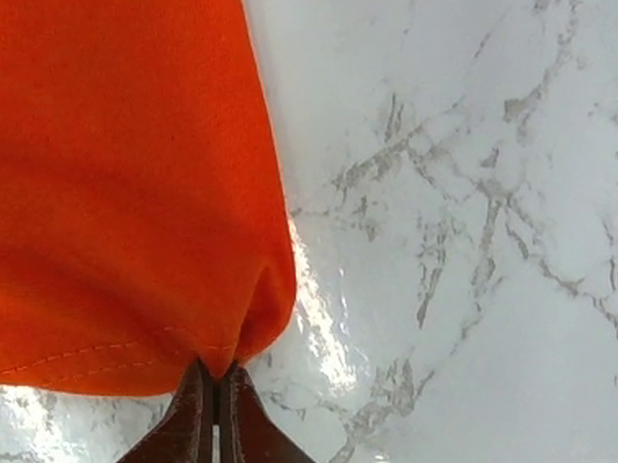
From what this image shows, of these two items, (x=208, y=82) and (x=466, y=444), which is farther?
(x=466, y=444)

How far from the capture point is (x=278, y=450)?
9.2 centimetres

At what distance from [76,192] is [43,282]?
22 millimetres

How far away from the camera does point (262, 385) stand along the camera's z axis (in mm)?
152

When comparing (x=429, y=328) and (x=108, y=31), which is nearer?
(x=108, y=31)

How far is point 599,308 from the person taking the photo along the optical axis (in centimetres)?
16.5

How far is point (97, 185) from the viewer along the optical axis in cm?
14.0

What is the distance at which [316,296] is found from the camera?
0.500 feet

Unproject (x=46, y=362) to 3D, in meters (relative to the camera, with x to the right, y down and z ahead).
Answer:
(-0.061, 0.030, 0.141)

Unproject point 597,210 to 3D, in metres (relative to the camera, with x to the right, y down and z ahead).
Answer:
(0.069, -0.005, 0.163)

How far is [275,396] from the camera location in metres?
0.152

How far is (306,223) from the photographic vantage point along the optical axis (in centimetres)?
15.1

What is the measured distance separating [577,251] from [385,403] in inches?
2.33

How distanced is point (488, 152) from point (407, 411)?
65 millimetres

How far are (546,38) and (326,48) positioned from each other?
5.1 cm

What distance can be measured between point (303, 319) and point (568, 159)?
0.073m

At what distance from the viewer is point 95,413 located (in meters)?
0.145

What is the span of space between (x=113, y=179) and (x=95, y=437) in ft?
0.203

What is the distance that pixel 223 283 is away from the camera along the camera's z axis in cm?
14.3

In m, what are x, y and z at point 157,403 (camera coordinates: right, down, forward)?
(-0.036, 0.041, 0.147)
